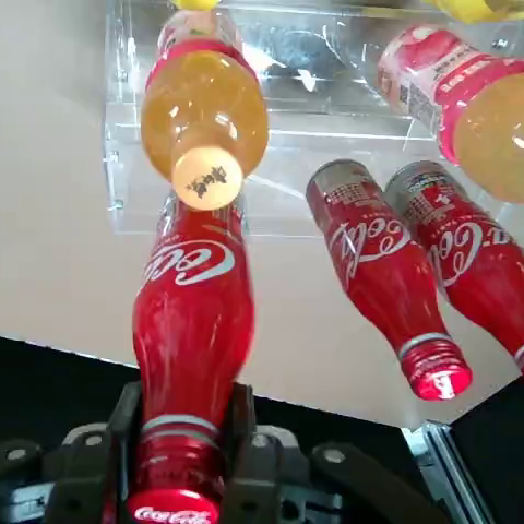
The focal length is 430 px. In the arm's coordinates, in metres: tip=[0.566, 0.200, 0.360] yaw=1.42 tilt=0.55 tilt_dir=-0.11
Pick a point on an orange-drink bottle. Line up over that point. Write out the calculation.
Orange-drink bottle: pixel (205, 115)
Going straight down, the gripper lands at: (198, 98)
Error right in the picture ≈ 0.008 m
Error up in the picture ≈ 0.073 m, after correcting for the viewing angle (in raw pixels, the point is below the landing spot)
Picture right, in the arm's axes = (cos(yaw), sin(yaw)) = (cos(1.42), sin(1.42)) = (0.150, 0.989)
Picture up, in the arm's axes = (-sin(yaw), cos(yaw)) = (-0.989, 0.150)
Move = error right × picture right + error up × picture up = 0.008 × (0.150, 0.989) + 0.073 × (-0.989, 0.150) = (-0.071, 0.019) m
Goal = tip + move = (0.566, 0.200) + (-0.071, 0.019) = (0.495, 0.219) m
Distance to move = √((-0.071)² + 0.019²) = 0.073 m
Already lined up (within 0.02 m)? 0.073 ≥ 0.02, so no
